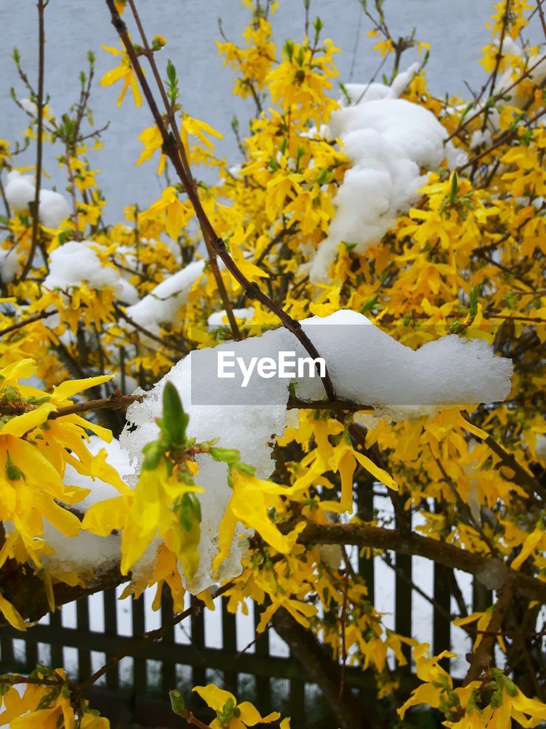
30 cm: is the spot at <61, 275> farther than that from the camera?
Yes
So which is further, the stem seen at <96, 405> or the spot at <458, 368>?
The spot at <458, 368>
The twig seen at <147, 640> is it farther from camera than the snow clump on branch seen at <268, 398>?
Yes
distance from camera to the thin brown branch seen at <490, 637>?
46.3 cm
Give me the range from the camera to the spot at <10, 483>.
28.7 cm
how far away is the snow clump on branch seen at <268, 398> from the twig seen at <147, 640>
18.0 cm
